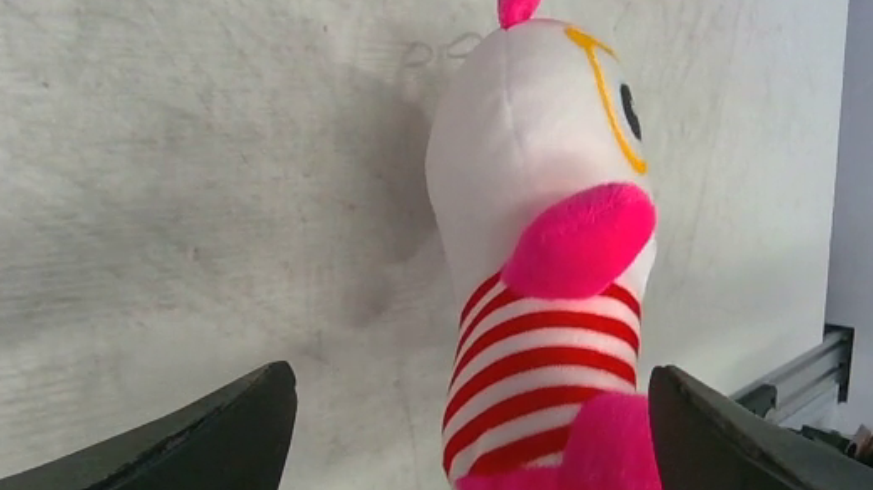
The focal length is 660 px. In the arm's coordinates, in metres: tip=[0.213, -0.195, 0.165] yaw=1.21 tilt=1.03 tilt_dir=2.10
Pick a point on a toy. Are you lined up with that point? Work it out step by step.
Toy: pixel (536, 166)
Going straight down, the gripper lands at: (207, 302)
Error right in the picture ≈ 0.050 m
Error up in the picture ≈ 0.050 m
Picture right, in the arm's axes = (cos(yaw), sin(yaw)) = (cos(1.21), sin(1.21)) = (0.353, 0.936)
Picture up, in the arm's axes = (-sin(yaw), cos(yaw)) = (-0.936, 0.353)
Move = error right * picture right + error up * picture up = 0.050 * (0.353, 0.936) + 0.050 * (-0.936, 0.353) = (-0.029, 0.064) m
Goal = tip + move = (0.213, -0.195) + (-0.029, 0.064) = (0.184, -0.131) m
Distance to move = sqrt((-0.029)^2 + 0.064^2) = 0.070 m
Lined up (within 0.02 m)? 0.070 >= 0.02, so no
